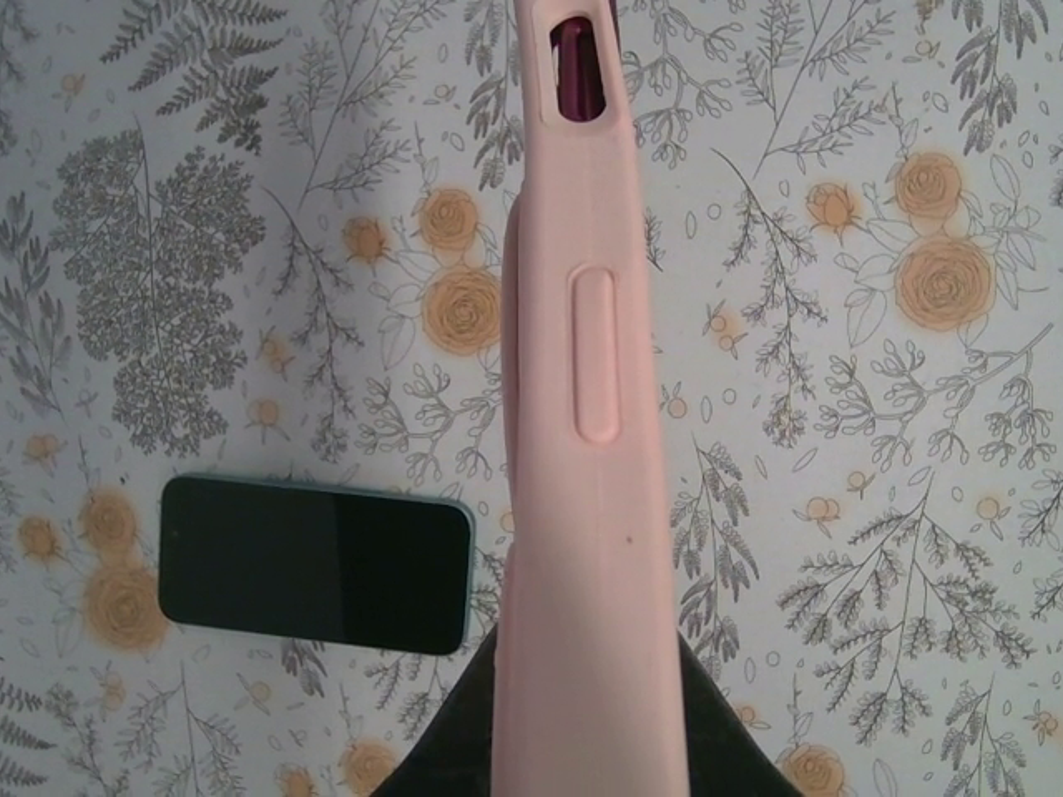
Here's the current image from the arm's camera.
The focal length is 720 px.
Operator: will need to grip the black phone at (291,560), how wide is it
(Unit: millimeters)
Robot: 70 mm
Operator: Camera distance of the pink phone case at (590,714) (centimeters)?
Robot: 5.3 cm
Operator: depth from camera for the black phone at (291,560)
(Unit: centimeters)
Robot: 32.5 cm
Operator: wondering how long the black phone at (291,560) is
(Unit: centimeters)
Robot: 14.6 cm
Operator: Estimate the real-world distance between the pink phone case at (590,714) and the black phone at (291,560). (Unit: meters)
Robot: 0.306 m
